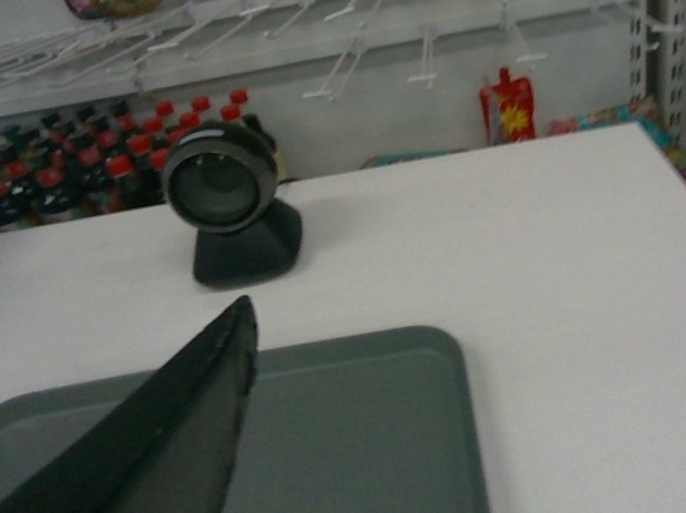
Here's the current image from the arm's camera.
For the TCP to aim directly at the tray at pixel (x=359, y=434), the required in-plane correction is 5.3 cm to the left and 25.9 cm down.
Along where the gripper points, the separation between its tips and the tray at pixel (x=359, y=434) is 16.6 cm.
